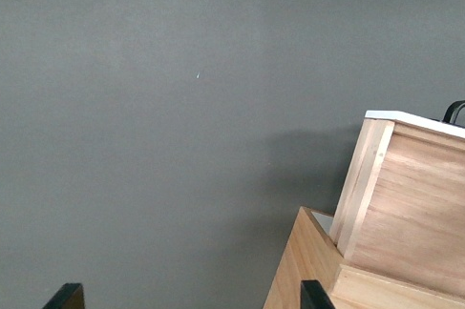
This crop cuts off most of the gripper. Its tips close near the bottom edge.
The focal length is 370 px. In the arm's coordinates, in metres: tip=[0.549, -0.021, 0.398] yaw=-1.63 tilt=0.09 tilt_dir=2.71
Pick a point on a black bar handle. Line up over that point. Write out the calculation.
Black bar handle: pixel (455, 107)
Where the gripper would land: (220, 160)
Gap right in the picture ~ 0.264 m
Gap up in the picture ~ 0.079 m
Picture right, in the arm's axes = (cos(yaw), sin(yaw)) = (cos(-1.63), sin(-1.63)) = (-0.059, -0.998)
Picture up, in the arm's axes = (-sin(yaw), cos(yaw)) = (0.998, -0.059)
Move = gap right * picture right + gap up * picture up = 0.264 * (-0.059, -0.998) + 0.079 * (0.998, -0.059) = (0.063, -0.268) m
New position = tip + move = (0.549, -0.021) + (0.063, -0.268) = (0.612, -0.289) m
Distance to move = sqrt(0.063**2 + (-0.268)**2) = 0.275 m
Lined up before the move (within 0.02 m)? 0.275 >= 0.02, so no
